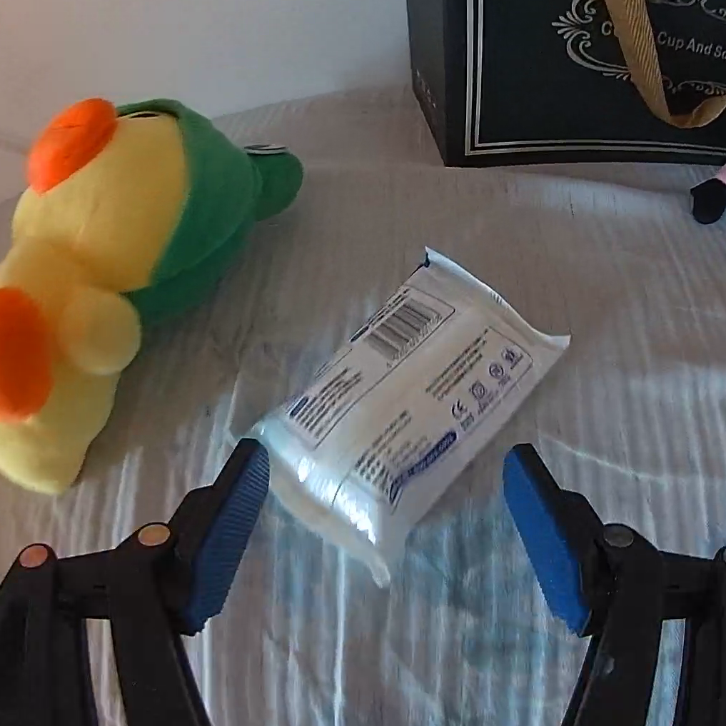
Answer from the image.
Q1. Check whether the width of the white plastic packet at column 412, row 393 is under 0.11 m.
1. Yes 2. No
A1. 1. Yes

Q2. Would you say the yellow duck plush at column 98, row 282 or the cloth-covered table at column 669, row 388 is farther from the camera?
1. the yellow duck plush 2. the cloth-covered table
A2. 2. the cloth-covered table

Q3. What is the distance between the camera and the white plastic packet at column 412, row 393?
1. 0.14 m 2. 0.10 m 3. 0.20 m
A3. 1. 0.14 m

